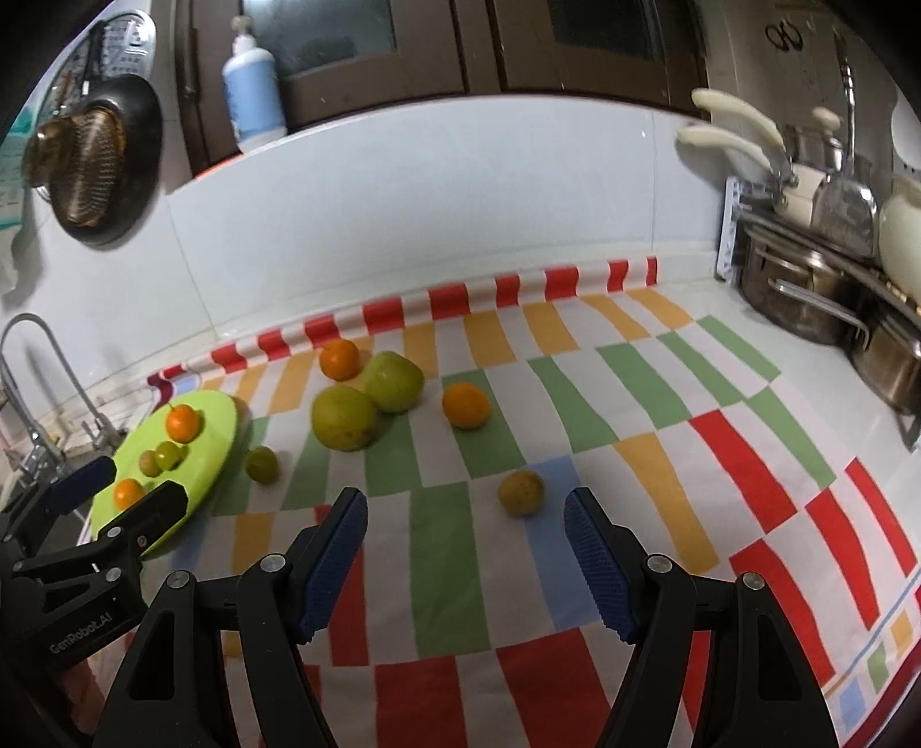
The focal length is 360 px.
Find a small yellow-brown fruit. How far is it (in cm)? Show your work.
Location: (521, 492)
Opposite edges: (500, 504), (543, 483)
Size in the image = sqrt((543 - 500)^2 + (504 - 483)^2) = 48 px
True size: about 2.7 cm
Distance = focal length * true size / size in the image = 360 * 2.7 / 48 = 20.3 cm
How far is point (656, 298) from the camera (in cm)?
38.0
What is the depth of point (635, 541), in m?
0.080
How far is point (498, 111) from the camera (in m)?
0.281
